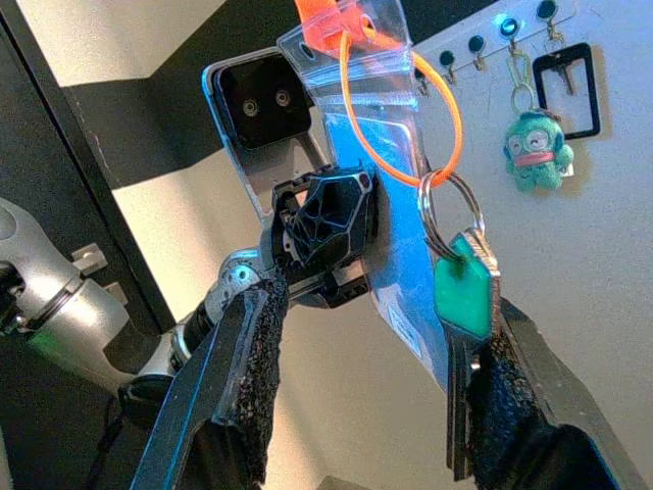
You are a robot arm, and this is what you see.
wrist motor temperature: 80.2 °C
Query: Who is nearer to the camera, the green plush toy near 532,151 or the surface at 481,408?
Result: The surface at 481,408 is closer to the camera.
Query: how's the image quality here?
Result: a bit grainy, with uneven lighting
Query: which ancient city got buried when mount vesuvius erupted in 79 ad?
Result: pompeii was buried by the eruption, along with nearby herculaneum.
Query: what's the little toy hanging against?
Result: it's hanging from a row of hooks against a pale, plain wall or panel.
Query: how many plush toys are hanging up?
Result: just one
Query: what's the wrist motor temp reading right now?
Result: 80.2 °C
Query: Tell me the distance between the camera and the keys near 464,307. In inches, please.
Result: About 3.1 inches from the camera.
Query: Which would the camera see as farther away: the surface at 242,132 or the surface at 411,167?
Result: The surface at 242,132 lies farther out.
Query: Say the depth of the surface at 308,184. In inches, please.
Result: It's roughly 7.2 inches from the lens.
